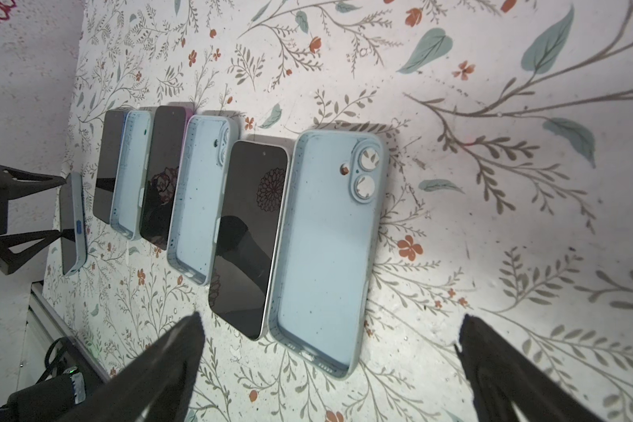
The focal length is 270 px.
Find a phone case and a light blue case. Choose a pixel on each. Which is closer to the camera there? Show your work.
Phone case: at (137, 127), depth ~ 34.9 cm
Light blue case: at (326, 247), depth ~ 19.1 cm
Compare the depths: 19.1 < 34.9
Answer: light blue case
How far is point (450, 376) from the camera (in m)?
0.145
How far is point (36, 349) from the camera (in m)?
0.481
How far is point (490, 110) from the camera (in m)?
0.146
